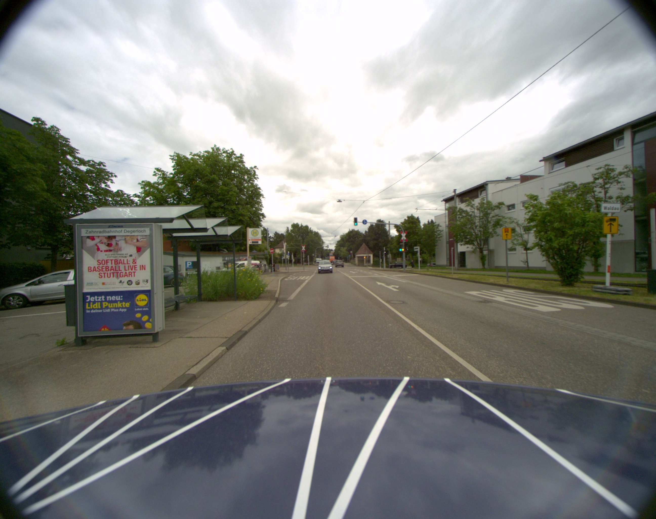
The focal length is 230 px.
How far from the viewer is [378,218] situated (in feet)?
199

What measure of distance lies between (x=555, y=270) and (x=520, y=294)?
1.87 metres

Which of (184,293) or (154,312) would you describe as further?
(184,293)

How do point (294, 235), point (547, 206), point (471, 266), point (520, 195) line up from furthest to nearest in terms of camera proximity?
point (294, 235) > point (471, 266) > point (520, 195) > point (547, 206)

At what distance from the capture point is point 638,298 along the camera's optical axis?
7800 mm

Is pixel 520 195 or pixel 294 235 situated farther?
pixel 294 235

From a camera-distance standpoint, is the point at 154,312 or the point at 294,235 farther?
the point at 294,235

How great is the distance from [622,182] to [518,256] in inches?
401

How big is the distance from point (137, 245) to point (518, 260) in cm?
3301

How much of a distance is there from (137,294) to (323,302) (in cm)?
625

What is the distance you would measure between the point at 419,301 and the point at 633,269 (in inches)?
803

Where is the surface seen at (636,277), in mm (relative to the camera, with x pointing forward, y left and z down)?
(14718, -19620, 977)

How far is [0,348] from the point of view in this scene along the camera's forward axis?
15.8 feet

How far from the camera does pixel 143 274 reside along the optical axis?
4165 mm

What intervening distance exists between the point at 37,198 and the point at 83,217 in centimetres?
334

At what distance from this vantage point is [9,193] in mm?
11653

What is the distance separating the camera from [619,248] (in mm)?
17493

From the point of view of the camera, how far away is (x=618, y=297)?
7.40 metres

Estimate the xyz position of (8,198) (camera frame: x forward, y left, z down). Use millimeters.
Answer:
(10891, 15182, -2992)

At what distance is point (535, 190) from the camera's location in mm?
23885

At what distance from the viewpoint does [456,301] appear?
9144mm

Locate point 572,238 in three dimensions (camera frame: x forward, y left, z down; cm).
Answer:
(970, -1024, -99)

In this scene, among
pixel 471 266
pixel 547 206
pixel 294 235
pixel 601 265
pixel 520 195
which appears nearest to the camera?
pixel 547 206
